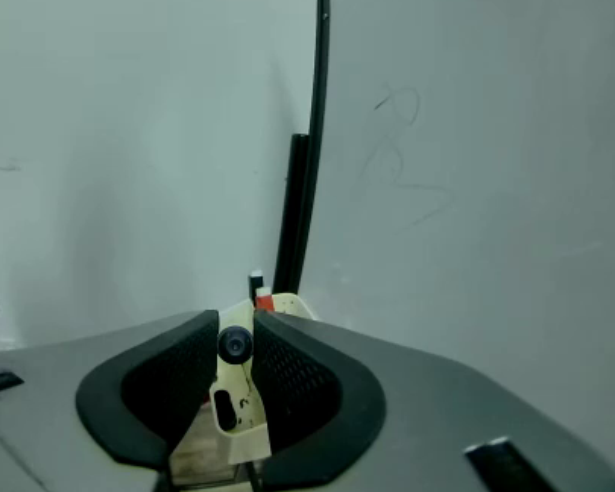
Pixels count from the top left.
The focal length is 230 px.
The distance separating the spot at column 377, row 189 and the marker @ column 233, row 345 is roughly 126 millimetres.
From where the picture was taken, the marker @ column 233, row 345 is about 109 millimetres away.
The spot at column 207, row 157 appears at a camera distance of 529 millimetres.
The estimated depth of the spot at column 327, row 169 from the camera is 197 millimetres.
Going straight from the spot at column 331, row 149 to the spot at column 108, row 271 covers 690 millimetres.
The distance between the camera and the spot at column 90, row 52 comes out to 251 millimetres.
